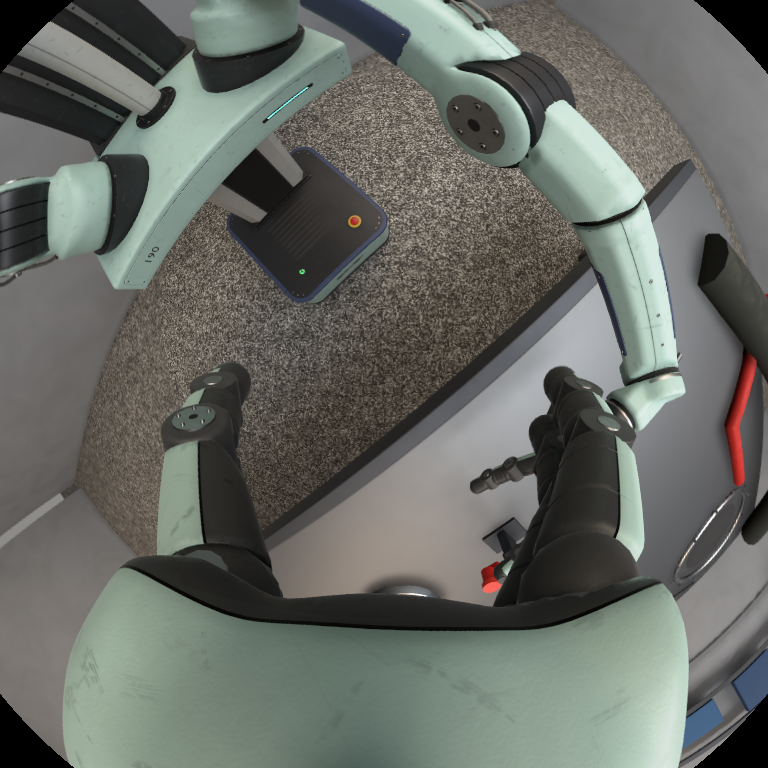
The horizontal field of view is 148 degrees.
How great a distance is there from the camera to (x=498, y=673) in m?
0.02

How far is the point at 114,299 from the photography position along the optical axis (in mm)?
1180

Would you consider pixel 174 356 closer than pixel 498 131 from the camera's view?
No

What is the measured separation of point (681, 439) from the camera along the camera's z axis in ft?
1.86

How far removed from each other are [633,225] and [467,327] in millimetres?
1171

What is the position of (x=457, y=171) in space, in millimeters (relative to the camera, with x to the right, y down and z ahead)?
(344, -993, 1115)

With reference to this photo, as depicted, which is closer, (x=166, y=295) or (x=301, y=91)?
(x=301, y=91)

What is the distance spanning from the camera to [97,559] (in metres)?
1.55

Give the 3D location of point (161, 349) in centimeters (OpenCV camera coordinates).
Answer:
(-131.4, -20.4, 140.8)

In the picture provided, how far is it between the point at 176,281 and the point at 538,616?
6.033 feet

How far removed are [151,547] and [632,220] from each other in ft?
11.14

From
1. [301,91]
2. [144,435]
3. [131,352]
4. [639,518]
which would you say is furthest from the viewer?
[144,435]

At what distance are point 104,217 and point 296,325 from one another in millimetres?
1103

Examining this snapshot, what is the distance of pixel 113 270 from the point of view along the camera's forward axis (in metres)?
0.31

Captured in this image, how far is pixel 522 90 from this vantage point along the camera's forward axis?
116mm

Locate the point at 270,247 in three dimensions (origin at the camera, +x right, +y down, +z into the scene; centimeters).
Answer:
(-43.8, -52.7, 100.9)

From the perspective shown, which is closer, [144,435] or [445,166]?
[445,166]

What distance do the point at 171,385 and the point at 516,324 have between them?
5.848 feet

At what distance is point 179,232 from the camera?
1.170 ft

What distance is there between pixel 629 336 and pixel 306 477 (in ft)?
5.17

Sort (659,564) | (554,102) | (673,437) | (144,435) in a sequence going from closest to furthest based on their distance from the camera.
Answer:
(554,102) → (673,437) → (659,564) → (144,435)

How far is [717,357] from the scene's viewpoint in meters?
0.50

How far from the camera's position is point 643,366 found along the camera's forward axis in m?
0.24
